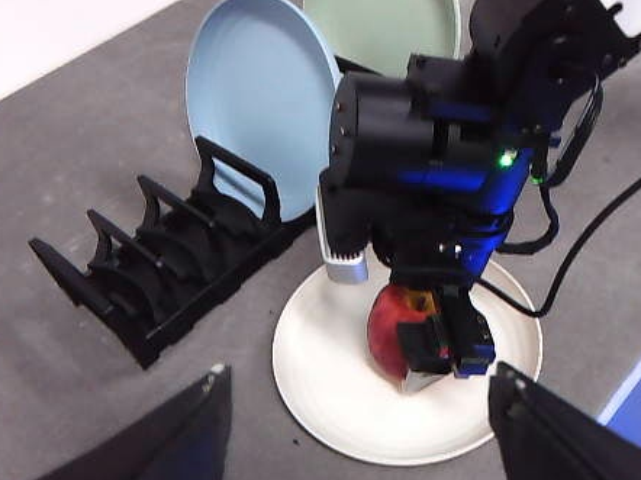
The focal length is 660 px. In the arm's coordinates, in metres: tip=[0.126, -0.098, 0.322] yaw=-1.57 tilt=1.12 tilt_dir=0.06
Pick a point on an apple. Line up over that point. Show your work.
Apple: at (398, 303)
Spot straight below the gripper: below the image
Gap right in the image ≈ -0.006 m
Gap up in the image ≈ 0.217 m
Image right, in the arm's axes = (cos(yaw), sin(yaw)) = (cos(-1.57), sin(-1.57)) = (0.001, -1.000)
Image up, in the arm's axes = (-sin(yaw), cos(yaw)) = (1.000, 0.001)
Move = gap right × image right + gap up × image up = -0.006 × (0.001, -1.000) + 0.217 × (1.000, 0.001) = (0.217, 0.006) m
Target = tip + move = (0.126, -0.098) + (0.217, 0.006) = (0.343, -0.092) m
Length of the move = √(0.217² + 0.006²) = 0.217 m
Lined up before moving (within 0.02 m)? 0.217 ≥ 0.02, so no
